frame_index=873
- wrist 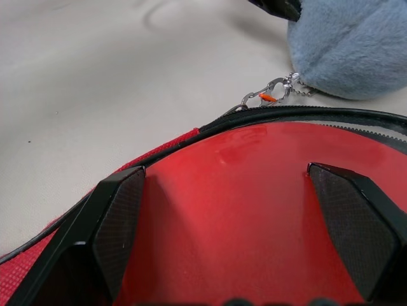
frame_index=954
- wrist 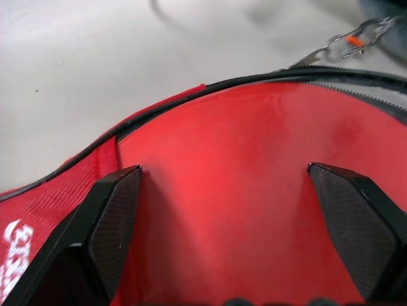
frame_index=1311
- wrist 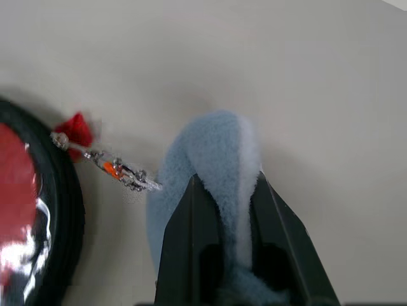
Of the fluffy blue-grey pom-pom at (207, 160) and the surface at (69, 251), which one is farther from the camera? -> Ranking the surface at (69, 251) and the fluffy blue-grey pom-pom at (207, 160) by depth, the farther comes out as the surface at (69, 251).
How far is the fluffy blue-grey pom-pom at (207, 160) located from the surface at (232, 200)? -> As the crow flies, the fluffy blue-grey pom-pom at (207, 160) to the surface at (232, 200) is 0.6 inches.
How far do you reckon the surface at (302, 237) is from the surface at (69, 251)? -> The Euclidean distance from the surface at (302, 237) to the surface at (69, 251) measures 5.4 inches.
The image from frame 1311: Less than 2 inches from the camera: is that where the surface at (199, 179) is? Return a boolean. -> false
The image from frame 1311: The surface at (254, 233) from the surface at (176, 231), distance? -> Going straight from the surface at (254, 233) to the surface at (176, 231) covers 0.8 inches.
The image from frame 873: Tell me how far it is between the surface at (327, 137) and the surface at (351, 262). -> The Euclidean distance from the surface at (327, 137) to the surface at (351, 262) measures 2.3 inches.
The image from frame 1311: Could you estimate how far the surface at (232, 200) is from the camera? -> From where the picture was taken, the surface at (232, 200) is about 2.7 inches away.
